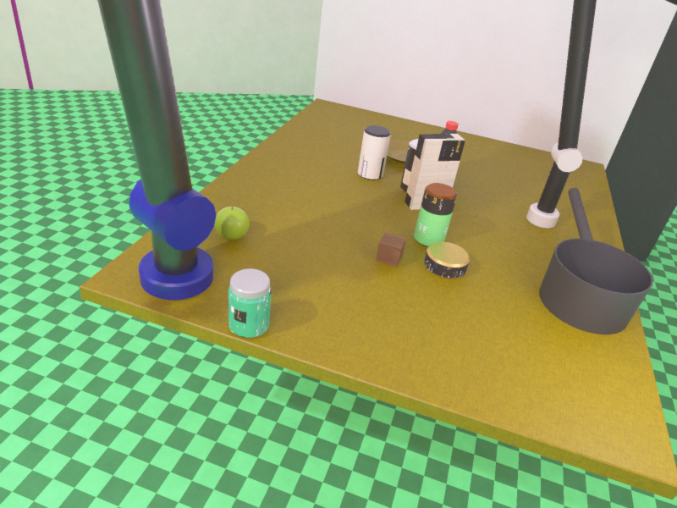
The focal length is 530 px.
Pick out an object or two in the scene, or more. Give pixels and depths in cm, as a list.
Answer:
- block [390,249]: 101.9 cm
- box [433,164]: 117.8 cm
- jar [249,303]: 78.3 cm
- can [435,213]: 106.0 cm

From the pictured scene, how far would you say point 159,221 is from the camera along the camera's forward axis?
795 millimetres

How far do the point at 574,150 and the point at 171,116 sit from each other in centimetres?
83.7

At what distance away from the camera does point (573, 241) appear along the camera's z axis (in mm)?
1021

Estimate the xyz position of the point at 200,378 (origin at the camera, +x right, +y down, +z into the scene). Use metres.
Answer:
(-0.395, 0.359, 1.518)

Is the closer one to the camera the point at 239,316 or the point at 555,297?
the point at 239,316

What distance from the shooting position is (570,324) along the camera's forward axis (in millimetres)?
950

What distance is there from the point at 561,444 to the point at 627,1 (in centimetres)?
122.3

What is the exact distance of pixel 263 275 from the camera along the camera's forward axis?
2.659ft

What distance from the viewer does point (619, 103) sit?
4.986 feet

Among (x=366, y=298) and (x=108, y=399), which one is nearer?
(x=366, y=298)

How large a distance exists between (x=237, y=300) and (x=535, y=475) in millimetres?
1035

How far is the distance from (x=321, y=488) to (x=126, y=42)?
107.0cm

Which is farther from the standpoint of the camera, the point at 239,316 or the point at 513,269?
the point at 513,269

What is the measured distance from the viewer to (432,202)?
105.1cm

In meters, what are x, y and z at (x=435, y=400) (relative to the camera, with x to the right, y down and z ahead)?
(0.142, 0.213, 0.772)

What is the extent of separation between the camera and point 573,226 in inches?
49.74

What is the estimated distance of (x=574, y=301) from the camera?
928 mm
